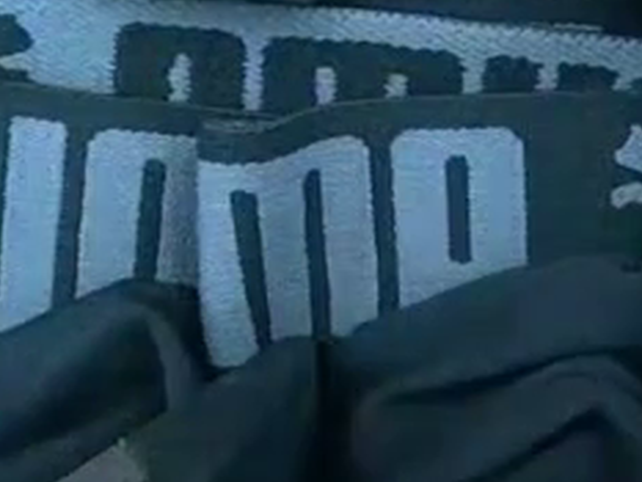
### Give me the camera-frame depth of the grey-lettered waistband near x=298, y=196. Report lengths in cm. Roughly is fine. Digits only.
9

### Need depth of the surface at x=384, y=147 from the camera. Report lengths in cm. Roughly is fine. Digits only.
9

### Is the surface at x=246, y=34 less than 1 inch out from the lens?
No

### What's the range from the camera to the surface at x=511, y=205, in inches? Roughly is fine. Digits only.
4

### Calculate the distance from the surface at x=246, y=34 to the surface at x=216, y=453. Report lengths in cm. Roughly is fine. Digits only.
4

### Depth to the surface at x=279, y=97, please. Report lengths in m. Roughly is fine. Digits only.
0.10

